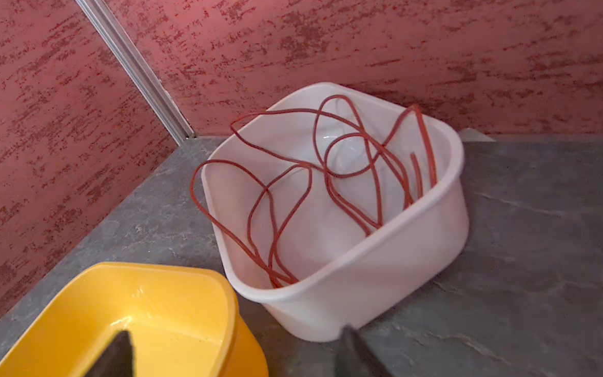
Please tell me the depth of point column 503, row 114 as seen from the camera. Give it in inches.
Roughly 12.6 inches from the viewpoint.
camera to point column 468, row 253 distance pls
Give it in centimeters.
Roughly 24.6 centimeters.
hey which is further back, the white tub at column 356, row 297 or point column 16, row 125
Point column 16, row 125 is more distant.
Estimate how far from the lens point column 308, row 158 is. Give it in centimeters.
Depth: 38.2 centimeters.
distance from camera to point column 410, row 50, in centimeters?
The depth is 31.7 centimeters.
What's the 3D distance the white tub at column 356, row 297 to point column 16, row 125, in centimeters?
Just about 63.8 centimeters.
